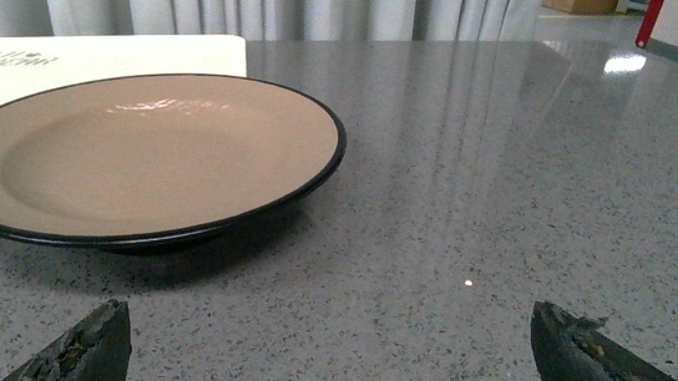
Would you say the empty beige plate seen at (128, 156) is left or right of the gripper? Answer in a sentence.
To bring the tool in line with the empty beige plate, nudge it left.
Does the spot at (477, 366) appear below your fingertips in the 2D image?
Yes.
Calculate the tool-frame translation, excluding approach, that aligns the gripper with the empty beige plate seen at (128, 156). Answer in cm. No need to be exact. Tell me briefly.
It's 11 centimeters to the left and 7 centimeters down.
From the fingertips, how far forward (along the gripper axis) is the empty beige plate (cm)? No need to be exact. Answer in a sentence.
The gripper's remaining advance to be level with the empty beige plate is 23 centimeters.
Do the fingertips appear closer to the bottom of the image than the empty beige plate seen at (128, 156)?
Yes.
